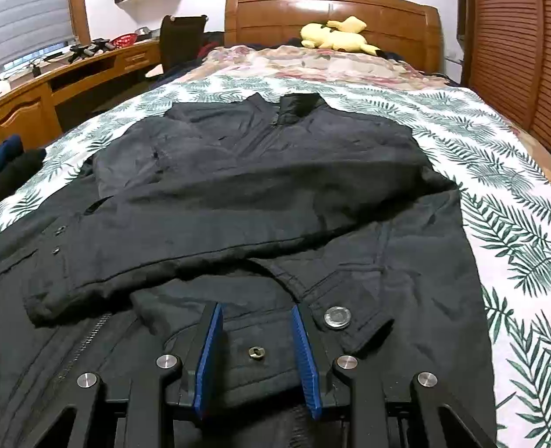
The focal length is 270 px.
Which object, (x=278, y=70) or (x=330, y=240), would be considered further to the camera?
(x=278, y=70)

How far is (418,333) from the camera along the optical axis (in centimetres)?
13.2

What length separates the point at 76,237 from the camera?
16.5 cm

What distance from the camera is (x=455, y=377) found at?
0.109 m

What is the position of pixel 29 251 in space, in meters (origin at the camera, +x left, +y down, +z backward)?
(0.210, 0.018, -0.164)

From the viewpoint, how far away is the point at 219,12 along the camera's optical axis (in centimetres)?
139.6

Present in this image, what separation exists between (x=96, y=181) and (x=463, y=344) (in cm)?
36.7

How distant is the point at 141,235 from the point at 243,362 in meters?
0.112

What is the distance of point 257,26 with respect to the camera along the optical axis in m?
1.380

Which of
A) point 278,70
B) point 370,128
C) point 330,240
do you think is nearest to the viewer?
point 330,240

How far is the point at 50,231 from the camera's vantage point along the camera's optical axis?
7.48 inches

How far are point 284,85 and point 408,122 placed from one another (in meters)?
0.428

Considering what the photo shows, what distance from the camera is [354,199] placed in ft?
0.686

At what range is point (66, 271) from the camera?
144 mm

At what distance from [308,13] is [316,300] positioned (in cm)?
174.9

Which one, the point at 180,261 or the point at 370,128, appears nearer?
the point at 180,261

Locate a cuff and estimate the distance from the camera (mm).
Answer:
(259, 365), 109 mm

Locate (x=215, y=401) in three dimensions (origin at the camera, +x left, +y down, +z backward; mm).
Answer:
(24, 72, -93)
